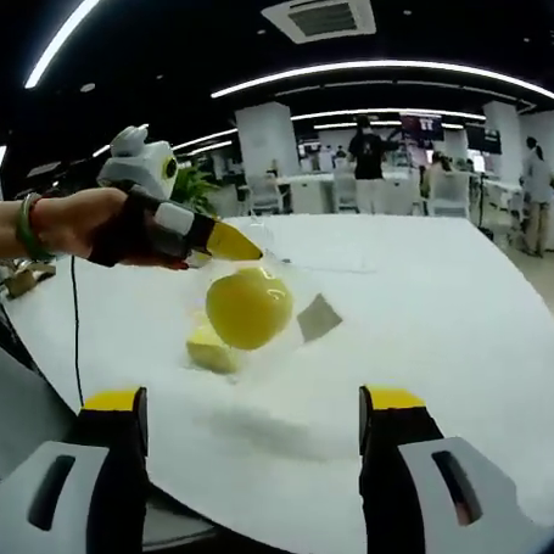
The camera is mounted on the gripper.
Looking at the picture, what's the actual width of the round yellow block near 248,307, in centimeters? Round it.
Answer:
I'd estimate 8 centimeters.
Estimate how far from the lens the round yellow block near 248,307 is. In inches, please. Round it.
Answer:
9 inches, roughly.
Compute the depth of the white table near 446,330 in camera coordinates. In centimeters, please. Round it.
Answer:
Looks like 33 centimeters.
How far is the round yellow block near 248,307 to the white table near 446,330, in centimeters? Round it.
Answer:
Looks like 35 centimeters.
